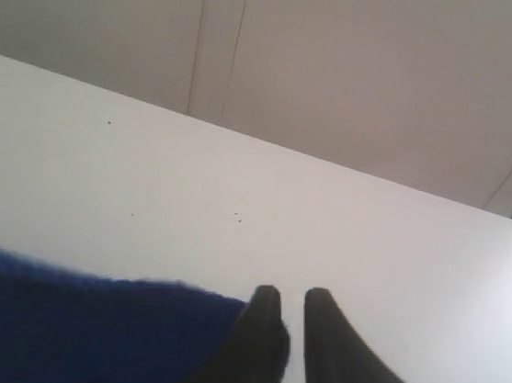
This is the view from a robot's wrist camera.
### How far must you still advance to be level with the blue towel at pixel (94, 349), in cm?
Roughly 6.6 cm.

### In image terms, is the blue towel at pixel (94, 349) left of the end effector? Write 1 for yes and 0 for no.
1

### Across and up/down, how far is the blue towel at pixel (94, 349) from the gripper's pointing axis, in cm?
8.6 cm to the left; 6.0 cm down.

